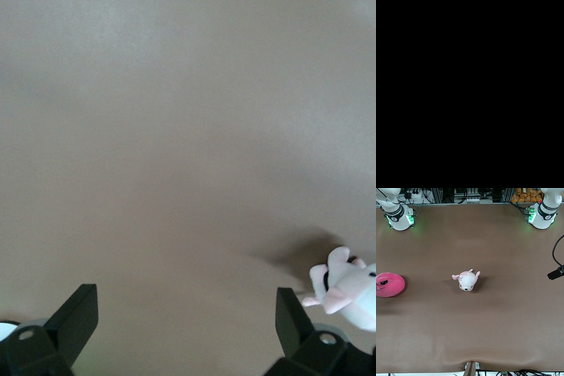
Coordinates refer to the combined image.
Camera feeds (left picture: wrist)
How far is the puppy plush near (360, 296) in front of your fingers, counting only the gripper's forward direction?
11.3 in ahead.
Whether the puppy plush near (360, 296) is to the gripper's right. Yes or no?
yes
